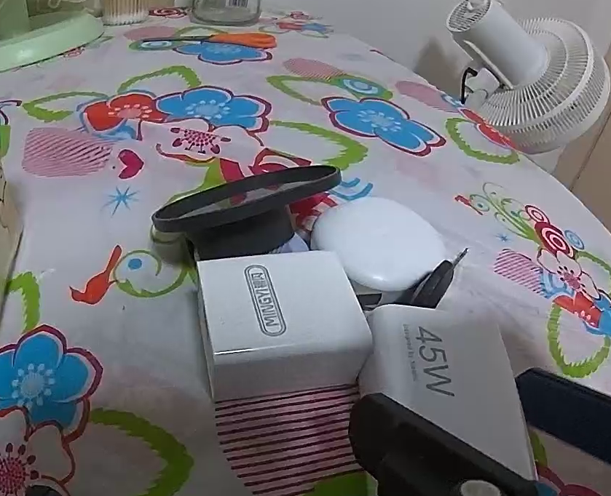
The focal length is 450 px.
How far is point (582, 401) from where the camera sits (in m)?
0.113

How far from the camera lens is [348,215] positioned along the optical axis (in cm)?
17.3

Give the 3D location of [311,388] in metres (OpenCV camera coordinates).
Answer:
(0.002, 0.041, 0.129)

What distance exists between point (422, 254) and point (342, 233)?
0.031 metres

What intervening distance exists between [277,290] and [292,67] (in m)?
0.281

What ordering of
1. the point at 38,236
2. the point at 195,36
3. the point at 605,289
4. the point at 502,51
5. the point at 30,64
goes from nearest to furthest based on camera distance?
the point at 38,236 → the point at 605,289 → the point at 30,64 → the point at 195,36 → the point at 502,51

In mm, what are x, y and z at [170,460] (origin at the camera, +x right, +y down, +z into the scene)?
(-37, 57, 108)

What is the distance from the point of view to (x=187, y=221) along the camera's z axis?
14.7 cm

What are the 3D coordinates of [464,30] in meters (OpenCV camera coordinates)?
(0.247, -0.347, 0.604)

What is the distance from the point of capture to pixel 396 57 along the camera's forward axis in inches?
29.84

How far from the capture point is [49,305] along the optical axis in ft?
0.460

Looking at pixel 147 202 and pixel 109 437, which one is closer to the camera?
pixel 109 437

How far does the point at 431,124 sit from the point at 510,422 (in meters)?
0.251

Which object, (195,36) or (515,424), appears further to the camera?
(195,36)

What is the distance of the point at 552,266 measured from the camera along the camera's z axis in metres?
0.216

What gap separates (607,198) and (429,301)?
1.186 m

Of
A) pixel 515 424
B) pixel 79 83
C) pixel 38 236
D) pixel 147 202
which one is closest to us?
pixel 515 424

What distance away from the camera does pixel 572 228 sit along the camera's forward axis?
253 mm

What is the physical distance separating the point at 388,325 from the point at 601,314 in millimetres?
146

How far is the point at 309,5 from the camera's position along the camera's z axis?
624 mm

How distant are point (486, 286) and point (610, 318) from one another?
0.266ft

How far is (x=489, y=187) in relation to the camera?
260 mm
